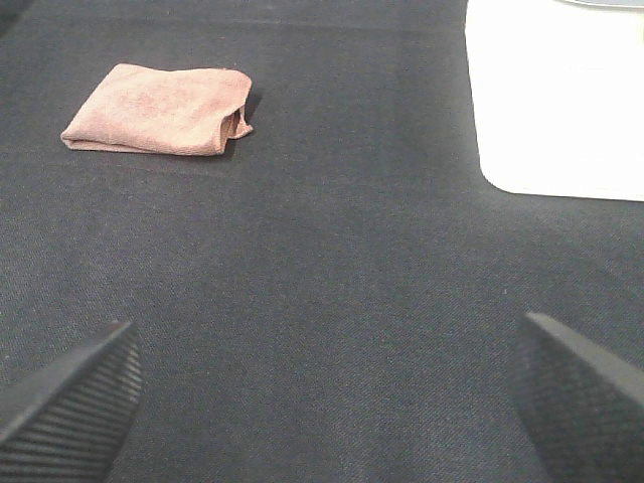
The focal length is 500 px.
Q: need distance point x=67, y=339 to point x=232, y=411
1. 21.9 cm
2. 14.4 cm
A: 2.
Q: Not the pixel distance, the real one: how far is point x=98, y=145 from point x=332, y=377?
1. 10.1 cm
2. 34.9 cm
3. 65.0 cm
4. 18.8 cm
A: 2.
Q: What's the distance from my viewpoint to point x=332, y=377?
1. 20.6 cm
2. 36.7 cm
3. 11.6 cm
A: 2.
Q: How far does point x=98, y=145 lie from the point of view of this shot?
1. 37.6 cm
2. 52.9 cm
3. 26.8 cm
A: 2.
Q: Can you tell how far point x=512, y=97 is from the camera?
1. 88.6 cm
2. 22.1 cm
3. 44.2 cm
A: 3.
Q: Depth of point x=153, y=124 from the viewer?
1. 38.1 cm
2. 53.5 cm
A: 2.
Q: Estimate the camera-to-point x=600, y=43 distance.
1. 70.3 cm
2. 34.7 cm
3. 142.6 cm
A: 2.
